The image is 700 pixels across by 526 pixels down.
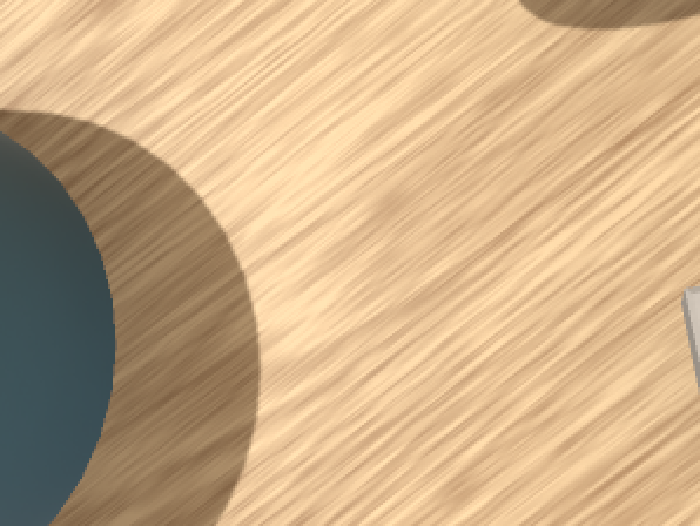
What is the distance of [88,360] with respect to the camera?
202 mm

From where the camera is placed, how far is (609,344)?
0.18 meters

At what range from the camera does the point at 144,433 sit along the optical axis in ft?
0.68

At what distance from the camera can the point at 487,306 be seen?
19.1cm

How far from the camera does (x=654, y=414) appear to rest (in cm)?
18.0

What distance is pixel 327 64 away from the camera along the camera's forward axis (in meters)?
0.20

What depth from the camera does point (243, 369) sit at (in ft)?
0.67
